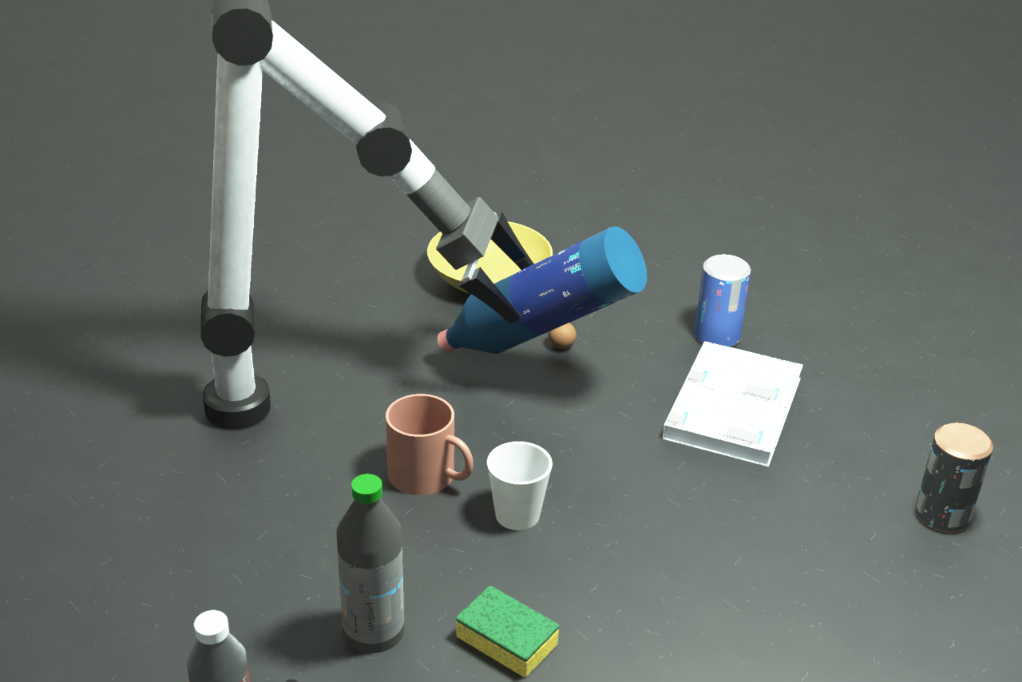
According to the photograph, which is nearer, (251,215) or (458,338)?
(251,215)

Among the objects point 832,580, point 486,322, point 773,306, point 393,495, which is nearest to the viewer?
point 832,580

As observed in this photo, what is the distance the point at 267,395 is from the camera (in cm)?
171.3

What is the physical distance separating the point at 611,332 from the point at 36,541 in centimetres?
83.1

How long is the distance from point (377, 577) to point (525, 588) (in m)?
0.215

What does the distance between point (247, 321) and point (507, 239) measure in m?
0.351

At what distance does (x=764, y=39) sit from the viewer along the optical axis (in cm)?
283.2

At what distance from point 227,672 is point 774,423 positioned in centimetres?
79.8

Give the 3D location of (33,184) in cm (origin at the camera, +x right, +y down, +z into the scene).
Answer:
(-80.7, -26.5, 222.2)

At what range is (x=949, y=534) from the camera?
1.577 m

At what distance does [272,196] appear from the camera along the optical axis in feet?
7.252

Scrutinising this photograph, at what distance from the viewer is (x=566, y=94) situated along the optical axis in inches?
101.34

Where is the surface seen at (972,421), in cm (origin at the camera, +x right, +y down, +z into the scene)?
(61.8, 10.7, 175.9)

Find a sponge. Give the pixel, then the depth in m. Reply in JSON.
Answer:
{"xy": [507, 631], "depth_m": 1.391}

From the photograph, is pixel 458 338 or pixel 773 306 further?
pixel 773 306

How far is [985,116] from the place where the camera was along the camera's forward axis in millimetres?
2542

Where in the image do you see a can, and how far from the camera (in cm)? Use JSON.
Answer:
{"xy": [722, 300], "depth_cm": 183.0}

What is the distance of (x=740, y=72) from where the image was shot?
2.686 m

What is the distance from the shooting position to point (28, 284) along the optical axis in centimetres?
196.9
